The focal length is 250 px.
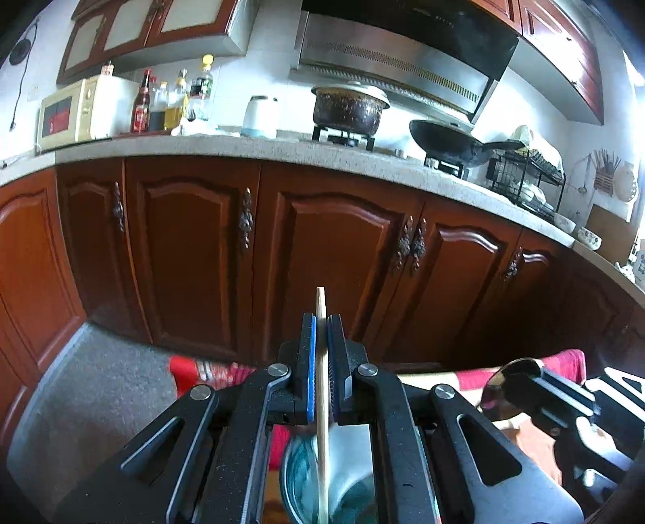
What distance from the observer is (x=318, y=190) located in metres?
0.552

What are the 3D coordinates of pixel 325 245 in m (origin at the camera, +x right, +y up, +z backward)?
(0.017, 0.045, -0.620)

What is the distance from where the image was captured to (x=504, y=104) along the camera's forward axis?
84.4cm

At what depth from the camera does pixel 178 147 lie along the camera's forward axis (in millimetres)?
470

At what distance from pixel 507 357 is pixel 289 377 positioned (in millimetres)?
1305

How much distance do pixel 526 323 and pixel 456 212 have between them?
2.392 ft

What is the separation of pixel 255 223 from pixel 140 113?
712 mm

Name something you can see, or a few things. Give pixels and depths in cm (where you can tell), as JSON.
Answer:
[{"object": "teal glass jar", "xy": [298, 479]}, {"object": "metal spoon", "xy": [510, 382]}, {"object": "wooden chopstick", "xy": [321, 403]}, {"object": "red patterned cloth", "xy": [201, 370], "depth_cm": 24.7}]

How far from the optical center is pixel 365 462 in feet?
0.415

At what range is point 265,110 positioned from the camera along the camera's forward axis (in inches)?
23.53

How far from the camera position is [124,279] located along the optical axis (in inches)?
25.33

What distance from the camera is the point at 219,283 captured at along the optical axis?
0.664m

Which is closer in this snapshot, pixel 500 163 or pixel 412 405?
pixel 412 405

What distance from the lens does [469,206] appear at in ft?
1.870

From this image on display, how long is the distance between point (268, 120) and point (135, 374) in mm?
1013

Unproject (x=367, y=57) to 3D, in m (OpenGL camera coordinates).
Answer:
(0.202, 0.852, -0.750)

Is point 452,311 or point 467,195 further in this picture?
point 452,311

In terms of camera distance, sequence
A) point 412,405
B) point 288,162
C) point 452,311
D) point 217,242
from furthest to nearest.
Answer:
point 452,311 → point 217,242 → point 288,162 → point 412,405
